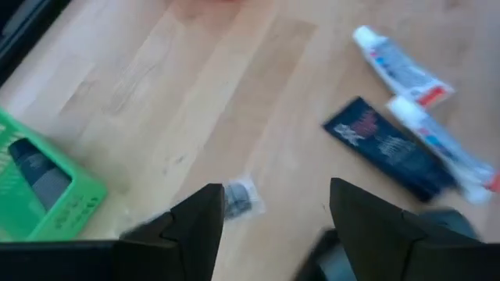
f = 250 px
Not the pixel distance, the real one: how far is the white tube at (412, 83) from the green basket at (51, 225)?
12.9 inches.
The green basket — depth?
8.2 inches.
